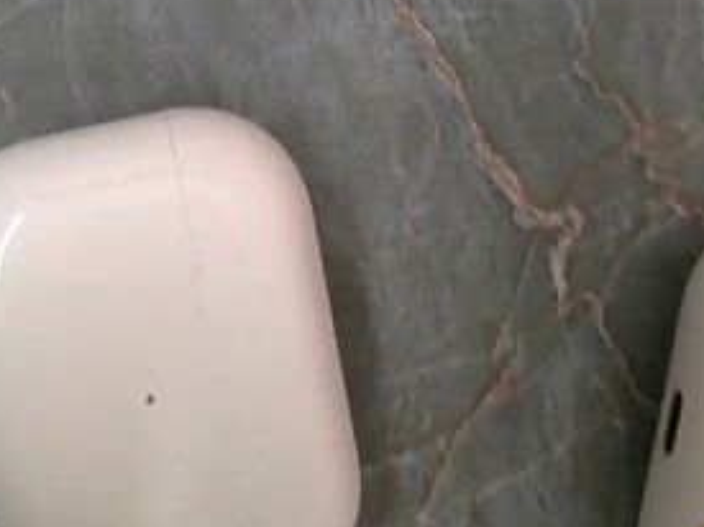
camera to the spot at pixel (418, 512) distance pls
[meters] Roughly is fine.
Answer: It's about 0.14 m away.
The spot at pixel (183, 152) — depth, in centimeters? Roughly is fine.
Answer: The camera is 11 cm from the spot at pixel (183, 152).
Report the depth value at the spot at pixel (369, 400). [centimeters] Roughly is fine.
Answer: It's 14 cm away.
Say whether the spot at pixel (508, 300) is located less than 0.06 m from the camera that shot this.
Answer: nope
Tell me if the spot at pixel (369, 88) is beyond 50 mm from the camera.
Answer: yep
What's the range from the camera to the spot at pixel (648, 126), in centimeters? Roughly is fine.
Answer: The spot at pixel (648, 126) sits about 14 cm away.
